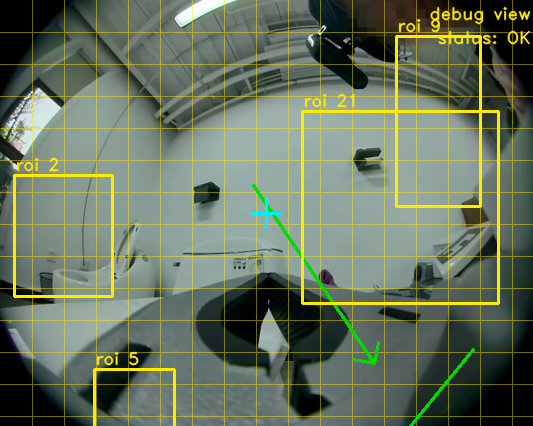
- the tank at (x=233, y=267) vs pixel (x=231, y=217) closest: The tank at (x=233, y=267).
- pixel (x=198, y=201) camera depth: 818 millimetres.
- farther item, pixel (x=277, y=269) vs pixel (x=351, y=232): Pixel (x=351, y=232).
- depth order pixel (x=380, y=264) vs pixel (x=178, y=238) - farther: Pixel (x=178, y=238).
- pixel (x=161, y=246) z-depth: 915 millimetres.
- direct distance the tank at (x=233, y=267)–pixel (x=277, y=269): 135 millimetres.
